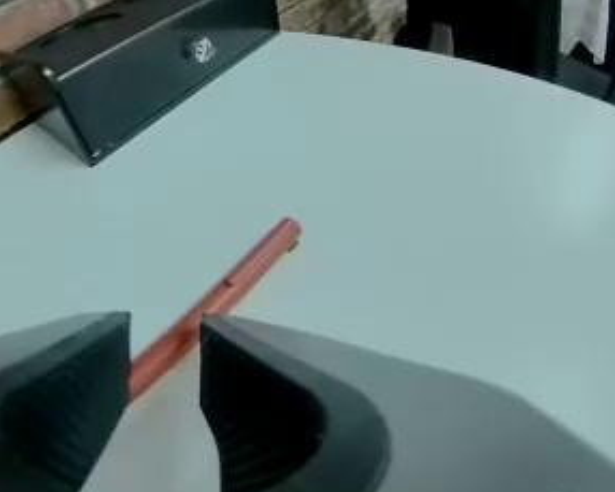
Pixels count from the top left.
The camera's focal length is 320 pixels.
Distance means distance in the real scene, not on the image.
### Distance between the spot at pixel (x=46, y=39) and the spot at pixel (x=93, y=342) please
approximately 0.271 metres

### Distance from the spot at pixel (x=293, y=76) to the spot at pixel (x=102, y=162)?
approximately 0.165 metres

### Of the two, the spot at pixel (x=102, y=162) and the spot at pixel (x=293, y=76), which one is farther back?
the spot at pixel (x=293, y=76)

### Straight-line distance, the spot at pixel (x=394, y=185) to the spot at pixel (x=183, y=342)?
approximately 0.126 metres

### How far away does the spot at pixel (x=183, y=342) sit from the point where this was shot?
approximately 0.121 metres

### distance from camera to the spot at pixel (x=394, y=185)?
approximately 0.177 metres

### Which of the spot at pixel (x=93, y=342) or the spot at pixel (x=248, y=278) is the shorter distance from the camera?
the spot at pixel (x=93, y=342)

